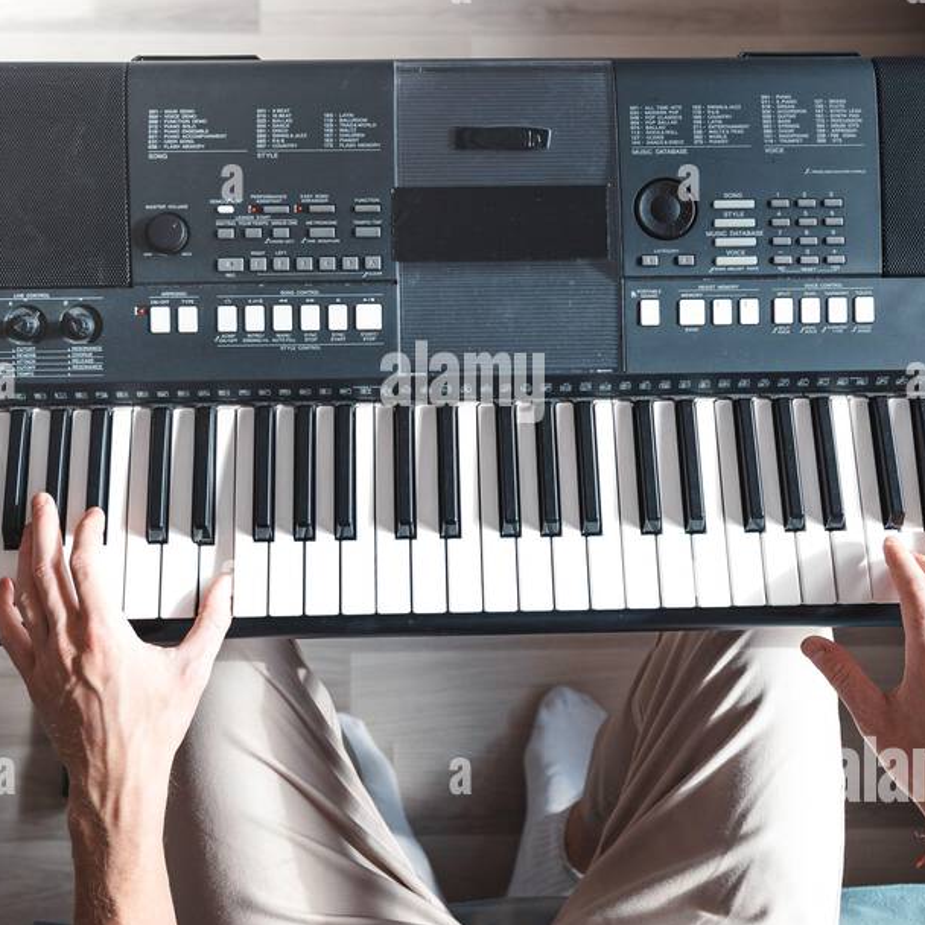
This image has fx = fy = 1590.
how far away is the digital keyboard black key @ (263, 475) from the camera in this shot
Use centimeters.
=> 108.8 centimeters
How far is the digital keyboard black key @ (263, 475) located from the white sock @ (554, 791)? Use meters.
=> 0.486 meters
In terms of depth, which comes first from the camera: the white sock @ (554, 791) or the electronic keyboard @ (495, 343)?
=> the electronic keyboard
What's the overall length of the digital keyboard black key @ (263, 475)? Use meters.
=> 0.094 meters
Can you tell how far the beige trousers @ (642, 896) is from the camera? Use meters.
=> 1.096 meters
